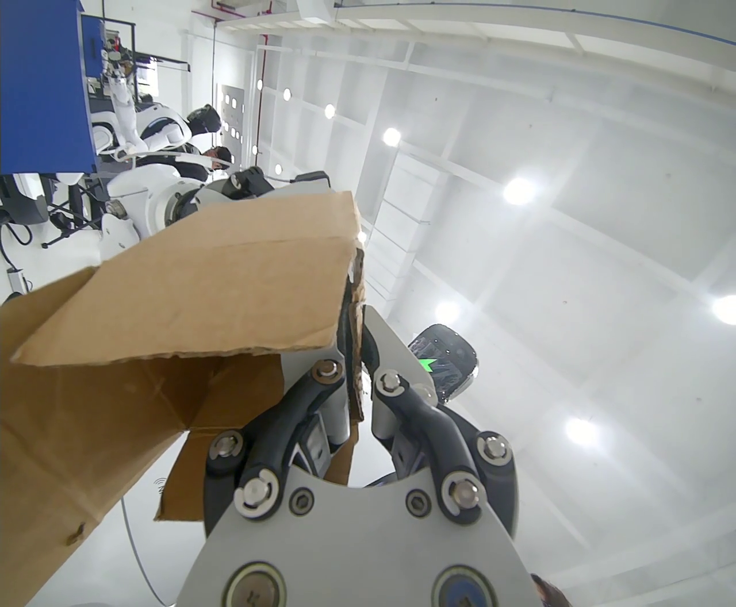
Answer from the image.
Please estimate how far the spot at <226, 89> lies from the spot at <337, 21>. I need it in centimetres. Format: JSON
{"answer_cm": 389}
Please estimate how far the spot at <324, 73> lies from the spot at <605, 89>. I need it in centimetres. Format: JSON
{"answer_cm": 479}
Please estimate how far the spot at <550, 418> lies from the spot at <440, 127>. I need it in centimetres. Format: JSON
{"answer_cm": 479}
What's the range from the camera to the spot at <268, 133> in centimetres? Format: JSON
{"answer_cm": 670}
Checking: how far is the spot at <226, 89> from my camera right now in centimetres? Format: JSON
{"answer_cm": 661}
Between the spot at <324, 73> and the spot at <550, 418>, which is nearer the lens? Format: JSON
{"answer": "spot at <550, 418>"}
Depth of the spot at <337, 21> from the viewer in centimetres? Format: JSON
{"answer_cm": 425}
